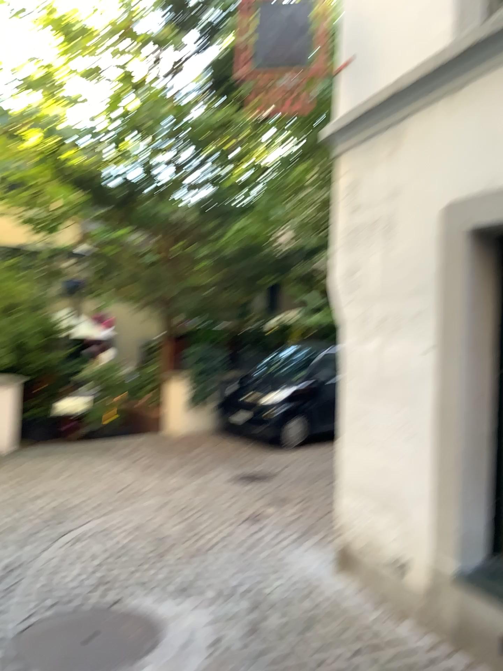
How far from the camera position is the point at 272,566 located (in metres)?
3.59

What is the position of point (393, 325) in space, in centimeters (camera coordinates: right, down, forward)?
(82, -2, 322)

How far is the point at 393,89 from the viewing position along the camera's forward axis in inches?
125

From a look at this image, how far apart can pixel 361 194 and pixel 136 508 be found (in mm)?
3190

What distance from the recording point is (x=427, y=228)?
2.95 metres

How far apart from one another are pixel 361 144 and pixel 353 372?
1453mm

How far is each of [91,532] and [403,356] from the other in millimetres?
2722

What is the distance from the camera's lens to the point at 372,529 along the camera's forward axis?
334 cm

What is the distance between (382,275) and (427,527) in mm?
1416

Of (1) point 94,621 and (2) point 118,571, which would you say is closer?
(1) point 94,621

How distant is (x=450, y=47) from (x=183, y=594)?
10.6 feet

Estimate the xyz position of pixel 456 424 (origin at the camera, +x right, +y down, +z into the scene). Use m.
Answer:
(0.99, 0.46, 2.69)

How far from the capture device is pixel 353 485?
354 cm

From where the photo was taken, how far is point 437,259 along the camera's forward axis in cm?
286

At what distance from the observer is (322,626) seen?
109 inches

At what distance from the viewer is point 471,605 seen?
256 cm

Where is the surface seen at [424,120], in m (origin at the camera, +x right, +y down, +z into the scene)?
(0.94, -1.12, 3.02)

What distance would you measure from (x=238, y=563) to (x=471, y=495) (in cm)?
168

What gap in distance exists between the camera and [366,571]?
3.37 metres
